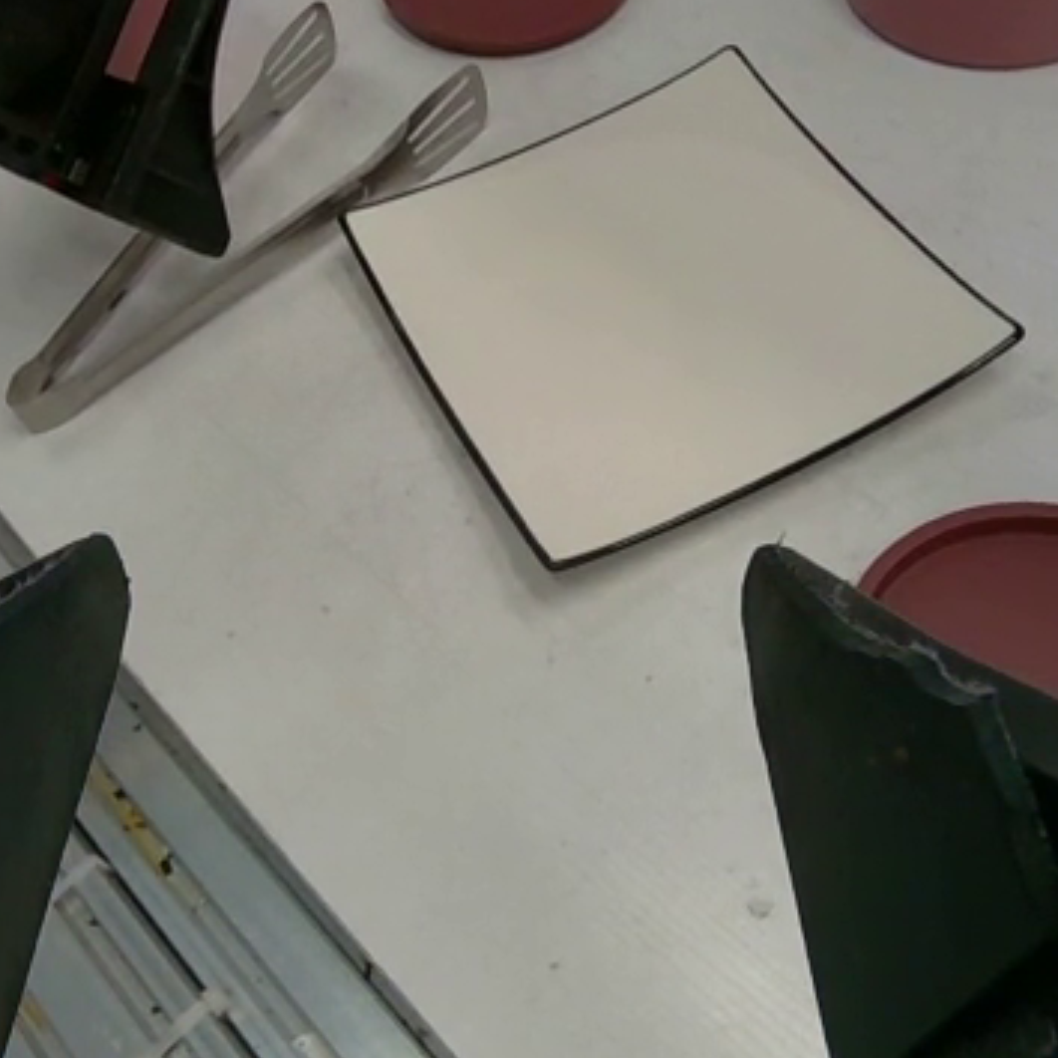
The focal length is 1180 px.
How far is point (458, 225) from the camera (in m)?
0.537
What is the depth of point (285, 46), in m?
0.614
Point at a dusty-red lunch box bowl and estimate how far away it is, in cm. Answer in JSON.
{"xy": [966, 4], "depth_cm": 55.5}
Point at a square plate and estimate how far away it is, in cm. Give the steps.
Position in the image: (661, 306)
Edge pixels: (442, 406), (867, 194)
Size in pixels = √((867 − 442)² + (406 − 194)²) = 475 px
True size ≈ 21.4 cm
Depth = focal length × true size ÷ size in pixels = 1180 × 21.4 ÷ 475 = 53.2 cm
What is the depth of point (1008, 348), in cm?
45.4
